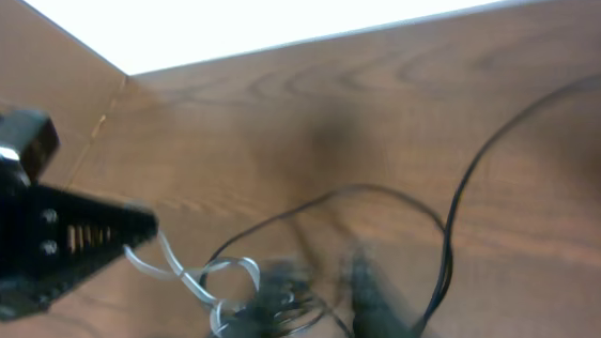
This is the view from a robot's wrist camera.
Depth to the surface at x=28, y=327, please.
Seen from the camera, the surface at x=28, y=327 lies at a depth of 71 centimetres.
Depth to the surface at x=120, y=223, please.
Seen from the camera, the surface at x=120, y=223 lies at a depth of 24 centimetres.
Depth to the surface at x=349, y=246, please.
Seen from the camera, the surface at x=349, y=246 lies at a depth of 43 centimetres.
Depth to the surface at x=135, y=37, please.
Seen from the camera, the surface at x=135, y=37 lies at a depth of 80 centimetres.
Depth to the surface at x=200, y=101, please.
Seen from the camera, the surface at x=200, y=101 lies at a depth of 74 centimetres.
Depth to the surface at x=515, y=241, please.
Seen from the camera, the surface at x=515, y=241 lies at a depth of 34 centimetres.
